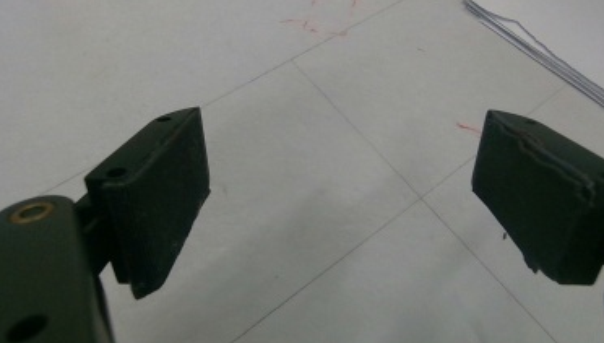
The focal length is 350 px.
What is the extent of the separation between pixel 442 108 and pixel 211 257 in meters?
0.118

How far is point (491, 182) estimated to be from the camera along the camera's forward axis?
0.091m

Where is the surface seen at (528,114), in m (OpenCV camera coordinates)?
(0.103, -0.026, 0.154)

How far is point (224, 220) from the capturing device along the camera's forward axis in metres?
0.139

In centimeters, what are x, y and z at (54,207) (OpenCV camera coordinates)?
(-4.8, 0.7, 7.0)

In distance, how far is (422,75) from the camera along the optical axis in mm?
167

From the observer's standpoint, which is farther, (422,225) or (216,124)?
(216,124)

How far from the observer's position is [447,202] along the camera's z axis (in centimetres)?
13.8

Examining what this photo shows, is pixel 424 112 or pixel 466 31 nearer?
pixel 424 112

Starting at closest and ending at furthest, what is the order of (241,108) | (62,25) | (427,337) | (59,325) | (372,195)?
(59,325), (427,337), (372,195), (241,108), (62,25)

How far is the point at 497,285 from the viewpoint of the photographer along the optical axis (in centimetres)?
12.3

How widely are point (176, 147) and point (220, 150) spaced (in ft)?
0.224

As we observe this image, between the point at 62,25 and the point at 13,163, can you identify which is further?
the point at 62,25

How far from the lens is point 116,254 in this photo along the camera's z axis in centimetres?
7.5

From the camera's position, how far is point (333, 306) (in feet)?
0.402

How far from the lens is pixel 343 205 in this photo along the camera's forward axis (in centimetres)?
13.9

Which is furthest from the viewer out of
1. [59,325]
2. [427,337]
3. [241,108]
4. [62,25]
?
[62,25]

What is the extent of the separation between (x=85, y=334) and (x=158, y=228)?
0.106ft

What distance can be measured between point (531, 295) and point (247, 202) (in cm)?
10.9

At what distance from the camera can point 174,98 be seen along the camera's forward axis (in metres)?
0.167

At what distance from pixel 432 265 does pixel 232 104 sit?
0.109 metres

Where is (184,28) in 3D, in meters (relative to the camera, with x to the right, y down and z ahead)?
(-0.062, -0.076, 0.188)

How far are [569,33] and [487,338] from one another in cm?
15.5
